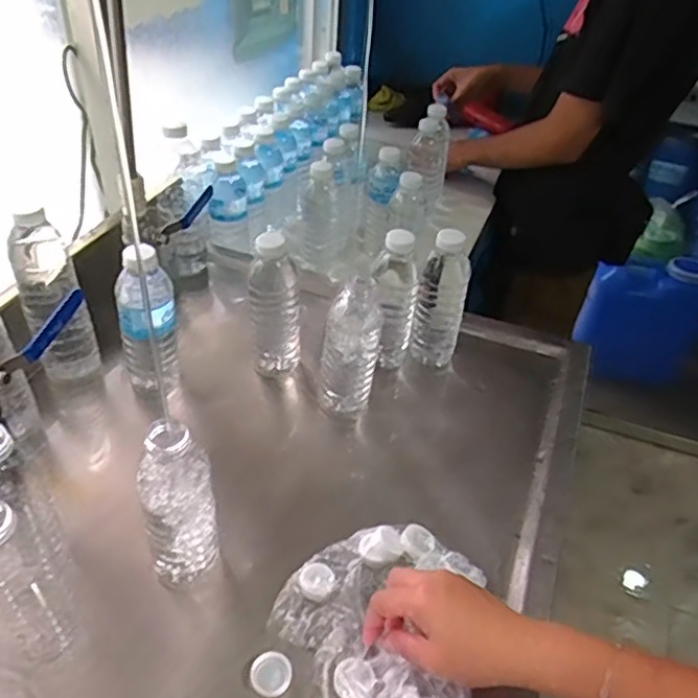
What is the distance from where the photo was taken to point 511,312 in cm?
130.0

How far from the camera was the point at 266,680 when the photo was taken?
510 millimetres

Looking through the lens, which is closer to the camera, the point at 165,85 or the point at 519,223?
the point at 165,85

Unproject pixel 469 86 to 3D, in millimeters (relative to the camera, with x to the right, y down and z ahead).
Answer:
(244, -531, 1315)

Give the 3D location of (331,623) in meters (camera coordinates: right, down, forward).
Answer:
(-0.014, 0.229, 0.544)

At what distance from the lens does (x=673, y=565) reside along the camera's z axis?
163.6 centimetres

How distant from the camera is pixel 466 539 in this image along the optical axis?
0.640m

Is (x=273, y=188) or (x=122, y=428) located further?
(x=273, y=188)

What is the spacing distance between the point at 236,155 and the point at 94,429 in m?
0.433

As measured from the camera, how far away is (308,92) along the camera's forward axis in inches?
44.22

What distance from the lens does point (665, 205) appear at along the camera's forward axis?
219.3cm

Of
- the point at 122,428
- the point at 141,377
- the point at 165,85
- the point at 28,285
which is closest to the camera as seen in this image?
the point at 28,285

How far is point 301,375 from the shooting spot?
2.515 feet

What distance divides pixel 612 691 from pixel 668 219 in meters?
2.039

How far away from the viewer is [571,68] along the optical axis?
1115 mm

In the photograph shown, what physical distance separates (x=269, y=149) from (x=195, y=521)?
25.57 inches

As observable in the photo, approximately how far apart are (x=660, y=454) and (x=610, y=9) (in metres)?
1.281

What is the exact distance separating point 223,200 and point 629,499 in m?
1.405

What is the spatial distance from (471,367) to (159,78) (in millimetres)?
588

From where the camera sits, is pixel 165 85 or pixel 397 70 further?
pixel 397 70

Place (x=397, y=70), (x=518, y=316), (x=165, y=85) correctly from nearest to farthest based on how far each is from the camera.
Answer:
(x=165, y=85) → (x=518, y=316) → (x=397, y=70)

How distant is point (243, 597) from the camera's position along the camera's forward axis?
591mm

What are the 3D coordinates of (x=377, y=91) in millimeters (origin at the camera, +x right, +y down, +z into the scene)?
(68, -611, 1543)
